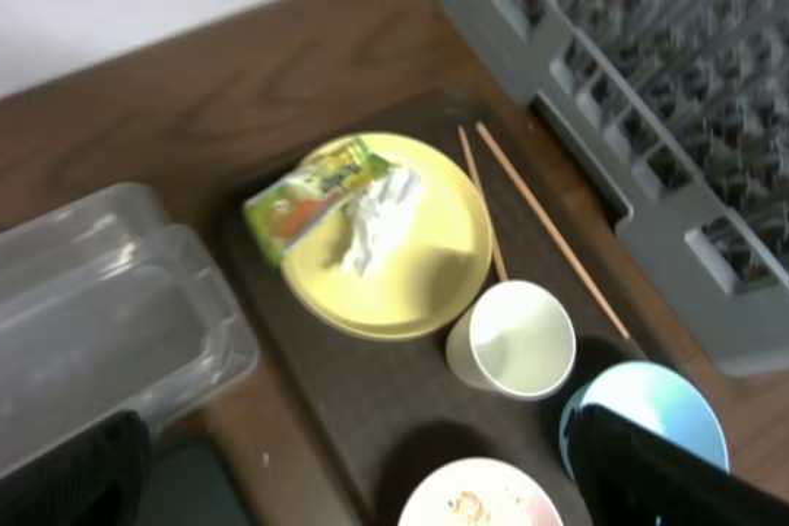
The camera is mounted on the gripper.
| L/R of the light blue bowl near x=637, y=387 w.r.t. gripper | right |
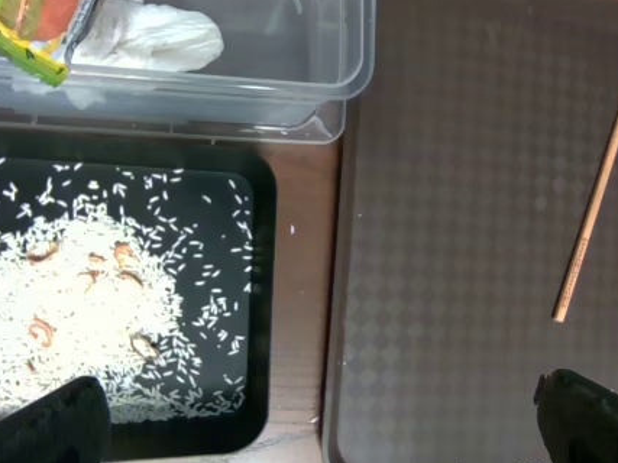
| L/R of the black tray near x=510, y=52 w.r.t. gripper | right |
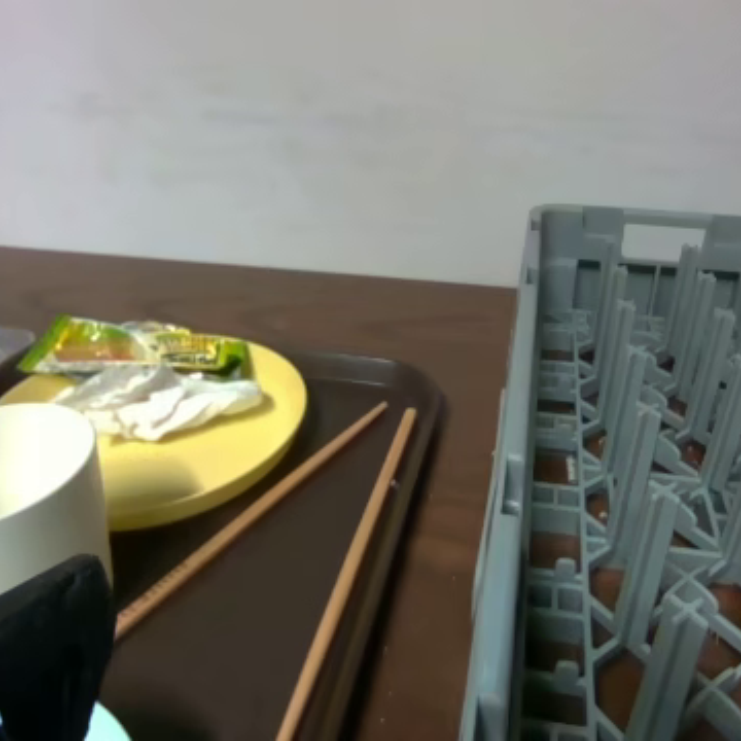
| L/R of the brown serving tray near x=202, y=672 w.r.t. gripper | left |
